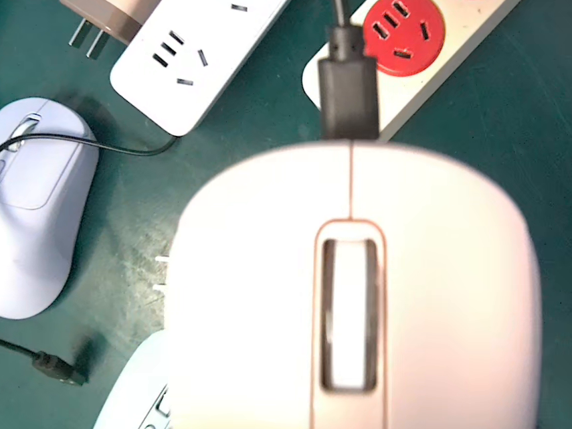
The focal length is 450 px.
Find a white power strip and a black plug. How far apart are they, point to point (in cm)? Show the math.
White power strip: at (209, 22), depth ≈ 21.4 cm
Black plug: at (53, 365), depth ≈ 22.3 cm
Gap in the image plane ≈ 17.5 cm
Depth gap = 22.3 - 21.4 = 0.9 cm
Total distance = sqrt(gap in the image plane^2 + depth gap^2) = sqrt(17.5^2 + 0.9^2) = 17.5 cm
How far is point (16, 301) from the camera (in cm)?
23.1
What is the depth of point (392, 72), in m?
0.20
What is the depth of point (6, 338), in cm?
24.9
